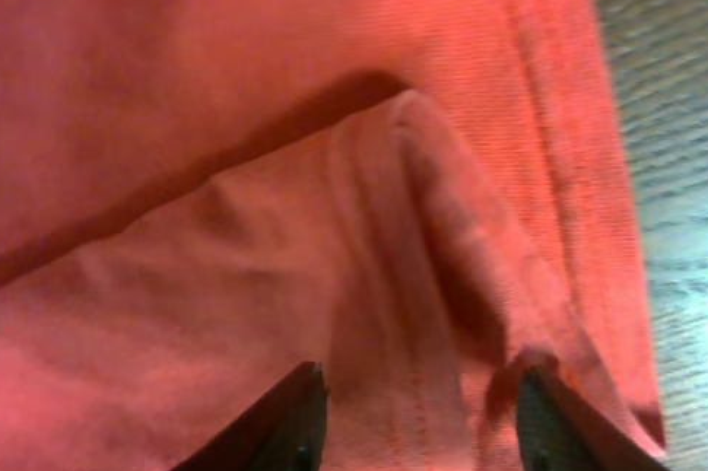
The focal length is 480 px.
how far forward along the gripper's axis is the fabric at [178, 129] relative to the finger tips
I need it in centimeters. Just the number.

3.2

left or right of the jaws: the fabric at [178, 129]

left

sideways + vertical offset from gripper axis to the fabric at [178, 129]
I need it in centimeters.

left by 5.4, then up by 4.5

